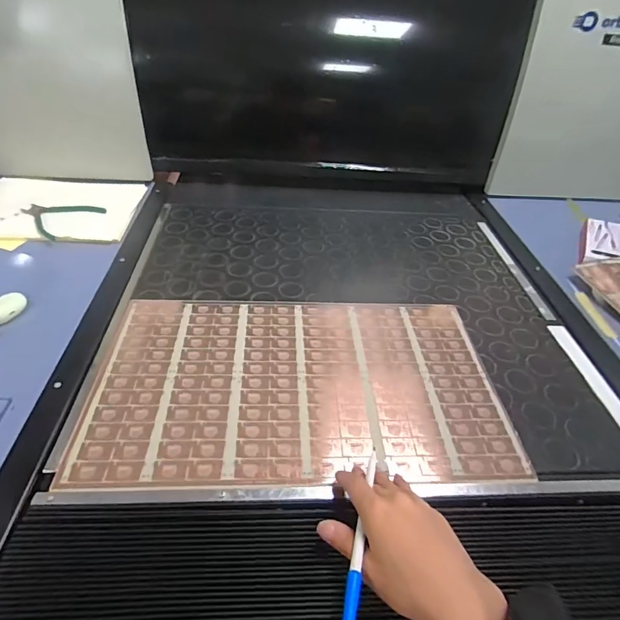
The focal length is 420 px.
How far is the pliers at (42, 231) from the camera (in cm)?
80.4
